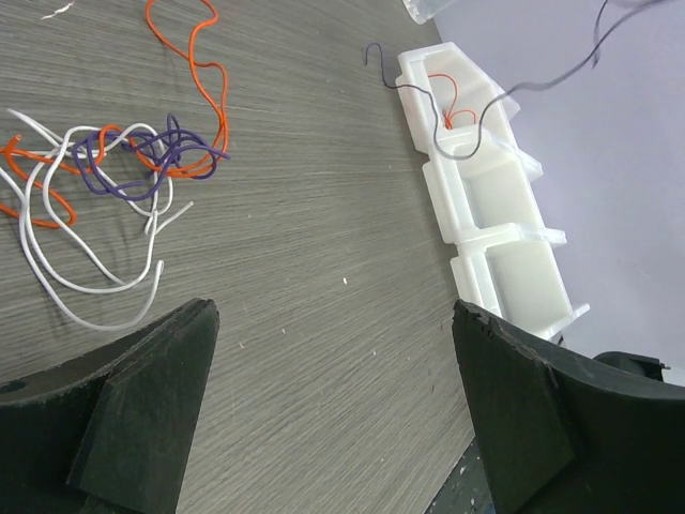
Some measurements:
Question: Which object, the surface at (401, 368) or the surface at (201, 86), has more distance to the camera?
Answer: the surface at (401, 368)

Question: The surface at (63, 138) — depth? A rough figure will do.
Answer: around 182 millimetres

Question: Who's closer to the camera, the surface at (221, 296) or the surface at (61, 272)?
Answer: the surface at (61, 272)

Question: Range to the surface at (167, 324)? A rough figure will do.
Answer: around 113 millimetres

Question: Please estimate how far the surface at (401, 368) lies from the surface at (167, 324). A rough figure will do.
Answer: around 271 millimetres

Question: Tell me the distance between the camera and the surface at (168, 80). A rough figure will do.
Answer: around 257 millimetres

